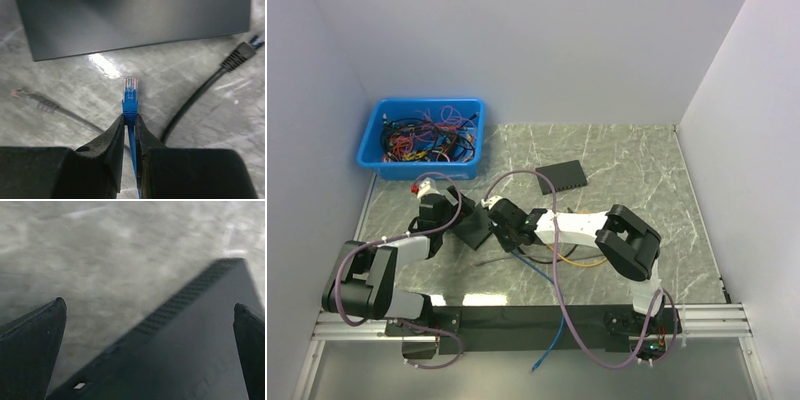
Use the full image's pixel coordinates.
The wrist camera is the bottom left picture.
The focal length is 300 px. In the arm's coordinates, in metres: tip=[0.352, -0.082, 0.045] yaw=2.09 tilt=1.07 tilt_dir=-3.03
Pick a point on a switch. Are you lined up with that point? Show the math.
Switch: at (176, 377)
Spot straight below the gripper: (118, 305)
Gap right in the image ≈ 0.024 m
Gap up in the image ≈ -0.040 m
Image right, in the arm's axes = (cos(yaw), sin(yaw)) = (cos(2.09), sin(2.09)) = (-0.496, 0.868)
Image up, in the arm's axes = (-sin(yaw), cos(yaw)) = (-0.868, -0.496)
Move = gap right × image right + gap up × image up = 0.024 × (-0.496, 0.868) + (-0.040) × (-0.868, -0.496) = (0.023, 0.041) m
New position = tip + move = (0.352, -0.082) + (0.023, 0.041) = (0.375, -0.041) m
Length of the move = √(0.023² + 0.041²) = 0.047 m
Lined up (within 0.02 m)? 0.047 ≥ 0.02, so no
